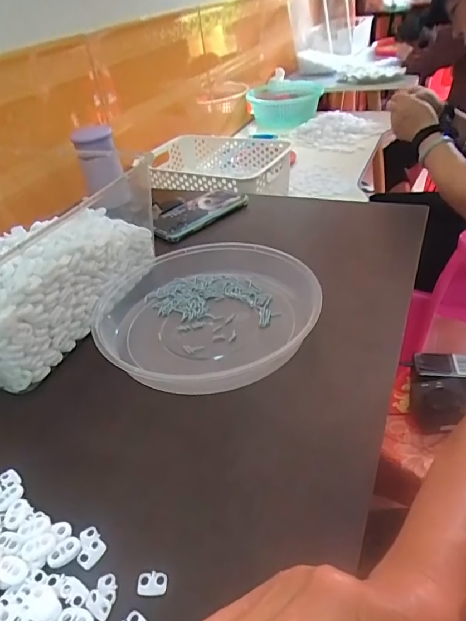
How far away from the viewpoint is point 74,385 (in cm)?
44.9

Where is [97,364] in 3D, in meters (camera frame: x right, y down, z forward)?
(-0.141, 0.056, 0.463)

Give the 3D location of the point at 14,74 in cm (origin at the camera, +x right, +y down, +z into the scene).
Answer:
(-33.8, -36.4, 69.1)

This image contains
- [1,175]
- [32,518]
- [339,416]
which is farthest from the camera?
[1,175]

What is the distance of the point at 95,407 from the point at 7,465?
85 mm

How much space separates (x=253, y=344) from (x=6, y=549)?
0.877ft

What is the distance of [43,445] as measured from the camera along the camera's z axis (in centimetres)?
39.2

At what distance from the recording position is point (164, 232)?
0.674m

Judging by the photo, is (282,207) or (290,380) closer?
(290,380)

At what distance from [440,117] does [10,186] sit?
2.878 feet

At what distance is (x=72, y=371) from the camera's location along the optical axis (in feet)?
1.525

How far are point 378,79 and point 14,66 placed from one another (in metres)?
1.232

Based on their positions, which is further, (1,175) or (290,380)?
(1,175)

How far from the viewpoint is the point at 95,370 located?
1.497ft

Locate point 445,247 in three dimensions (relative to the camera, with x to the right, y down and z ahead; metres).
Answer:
(0.540, -0.160, 1.139)

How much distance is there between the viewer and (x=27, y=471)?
1.212 ft

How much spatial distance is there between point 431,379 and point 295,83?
1274mm

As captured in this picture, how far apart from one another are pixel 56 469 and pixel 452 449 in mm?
305

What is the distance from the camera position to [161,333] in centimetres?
49.0

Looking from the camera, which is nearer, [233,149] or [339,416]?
[339,416]

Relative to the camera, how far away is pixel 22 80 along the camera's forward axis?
27.87 inches

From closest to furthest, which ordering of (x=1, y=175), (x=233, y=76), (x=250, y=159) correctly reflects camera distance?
(x=1, y=175) < (x=250, y=159) < (x=233, y=76)

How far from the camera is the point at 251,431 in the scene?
0.369m
